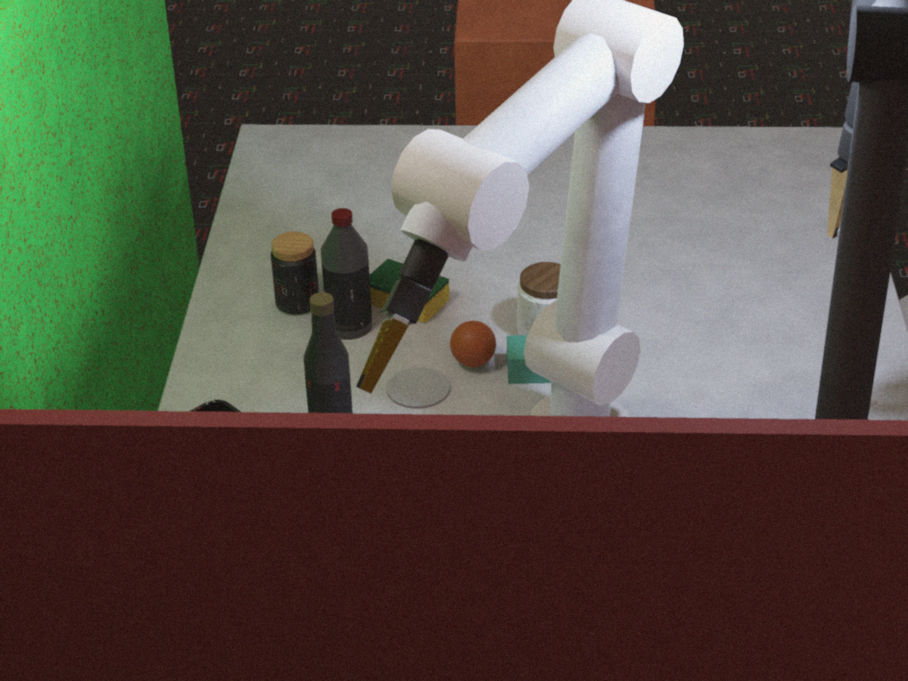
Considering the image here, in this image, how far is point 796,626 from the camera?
4.978ft

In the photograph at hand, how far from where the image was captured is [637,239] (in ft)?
8.799

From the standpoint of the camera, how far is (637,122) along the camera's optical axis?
6.577ft

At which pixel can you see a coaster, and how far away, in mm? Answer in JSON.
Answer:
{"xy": [418, 387], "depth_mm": 2378}

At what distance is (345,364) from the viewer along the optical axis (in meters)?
2.208

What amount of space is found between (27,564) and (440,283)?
111.2cm

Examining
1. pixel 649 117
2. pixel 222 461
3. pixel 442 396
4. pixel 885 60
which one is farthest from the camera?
pixel 649 117

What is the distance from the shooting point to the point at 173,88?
9.720ft

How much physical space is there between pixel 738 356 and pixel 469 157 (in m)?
0.758

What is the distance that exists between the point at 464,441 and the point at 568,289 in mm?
745

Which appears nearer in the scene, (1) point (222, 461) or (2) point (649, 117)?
(1) point (222, 461)

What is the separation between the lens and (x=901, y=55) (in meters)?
1.653

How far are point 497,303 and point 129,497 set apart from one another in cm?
116.0

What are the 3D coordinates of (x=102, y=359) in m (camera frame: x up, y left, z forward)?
(-0.029, 0.520, 2.489)

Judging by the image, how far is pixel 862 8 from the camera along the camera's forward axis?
1670 mm

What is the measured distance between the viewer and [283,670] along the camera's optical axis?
1581 millimetres

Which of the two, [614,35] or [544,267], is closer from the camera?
[614,35]

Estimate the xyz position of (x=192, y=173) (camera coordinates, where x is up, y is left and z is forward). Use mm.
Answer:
(468, 733, 4717)
